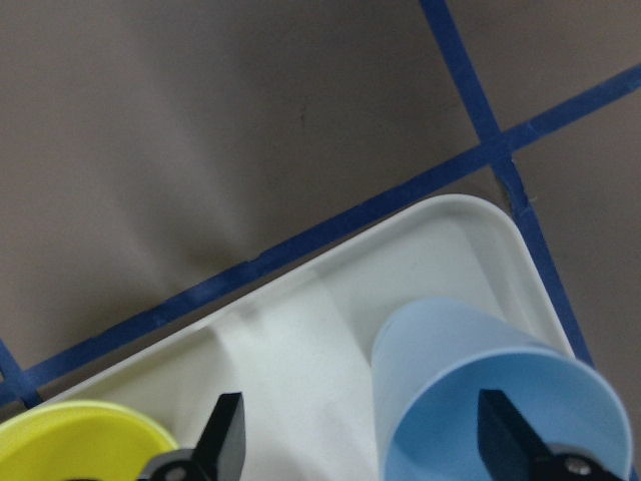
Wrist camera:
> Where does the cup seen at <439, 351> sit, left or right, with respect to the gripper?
right
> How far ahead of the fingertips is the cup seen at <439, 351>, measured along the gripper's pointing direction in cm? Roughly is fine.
2
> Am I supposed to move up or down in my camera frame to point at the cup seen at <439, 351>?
up
